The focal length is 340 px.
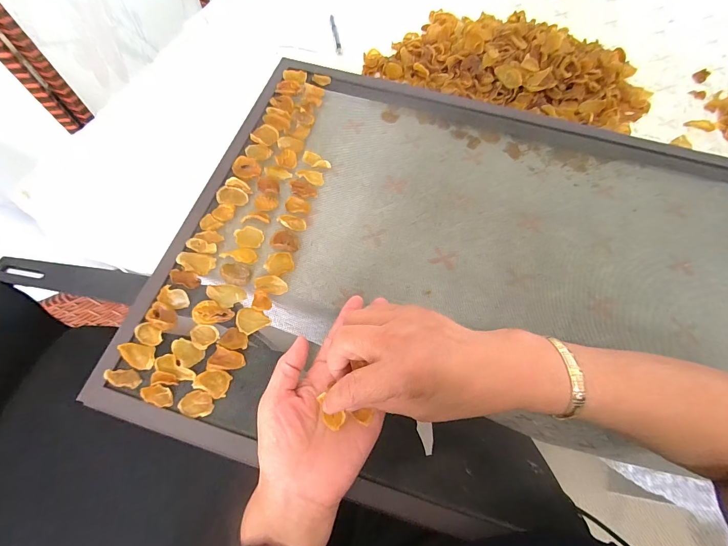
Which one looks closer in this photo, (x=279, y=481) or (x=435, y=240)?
(x=279, y=481)

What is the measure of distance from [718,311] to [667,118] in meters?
0.306

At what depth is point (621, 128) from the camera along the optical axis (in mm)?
466

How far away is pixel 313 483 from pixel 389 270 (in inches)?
8.62

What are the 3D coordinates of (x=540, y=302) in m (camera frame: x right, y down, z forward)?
(0.194, 0.033, 0.369)

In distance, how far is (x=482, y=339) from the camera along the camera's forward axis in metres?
0.242

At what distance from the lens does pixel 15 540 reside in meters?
0.542

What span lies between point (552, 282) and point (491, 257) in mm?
71

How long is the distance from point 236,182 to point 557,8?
681 millimetres

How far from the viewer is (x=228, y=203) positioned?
0.391 metres

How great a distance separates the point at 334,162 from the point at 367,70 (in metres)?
0.198

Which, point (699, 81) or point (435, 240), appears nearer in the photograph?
point (435, 240)

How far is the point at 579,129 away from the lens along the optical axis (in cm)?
45.1

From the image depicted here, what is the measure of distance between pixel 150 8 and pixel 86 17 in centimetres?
17.1

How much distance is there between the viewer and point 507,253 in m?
0.393

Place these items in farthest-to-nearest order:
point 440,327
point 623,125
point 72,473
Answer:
1. point 72,473
2. point 623,125
3. point 440,327

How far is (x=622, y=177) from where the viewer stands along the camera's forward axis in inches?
17.61

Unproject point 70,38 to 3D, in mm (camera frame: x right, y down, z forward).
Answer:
(-460, -369, 531)

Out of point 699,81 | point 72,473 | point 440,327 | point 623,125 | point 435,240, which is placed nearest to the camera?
point 440,327

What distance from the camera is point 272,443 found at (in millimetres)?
245

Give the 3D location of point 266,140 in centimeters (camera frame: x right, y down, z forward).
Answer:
(-12.3, -16.8, 42.8)

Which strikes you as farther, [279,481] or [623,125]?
[623,125]

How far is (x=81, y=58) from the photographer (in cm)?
55.2
